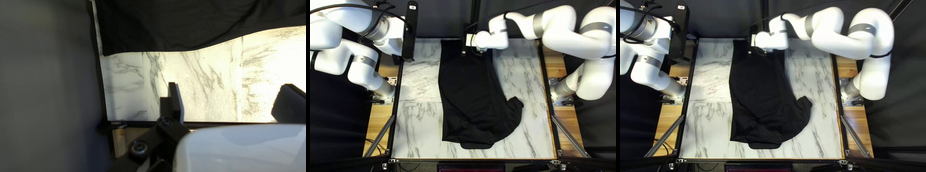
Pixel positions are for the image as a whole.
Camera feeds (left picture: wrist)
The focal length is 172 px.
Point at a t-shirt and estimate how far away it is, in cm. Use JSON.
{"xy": [178, 25], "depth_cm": 52.6}
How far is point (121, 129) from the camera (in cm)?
65.2
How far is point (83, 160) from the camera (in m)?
0.562
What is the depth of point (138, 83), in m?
0.595
